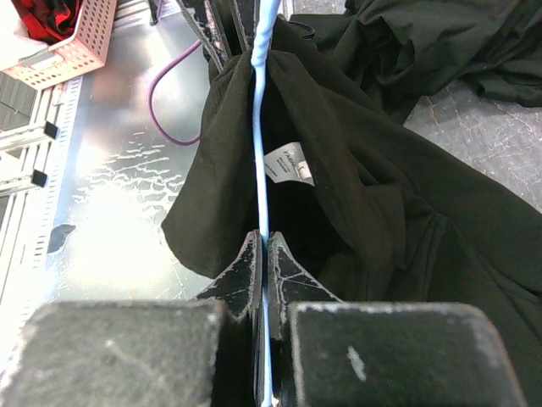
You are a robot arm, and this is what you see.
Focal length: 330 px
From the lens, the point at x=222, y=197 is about 0.15 metres away.
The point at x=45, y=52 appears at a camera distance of 0.64 metres.
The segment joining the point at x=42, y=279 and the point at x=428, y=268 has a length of 0.59 metres.
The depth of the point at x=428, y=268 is 0.32 metres.
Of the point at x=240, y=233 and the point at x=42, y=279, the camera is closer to the point at x=240, y=233.
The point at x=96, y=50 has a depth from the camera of 0.68 metres.
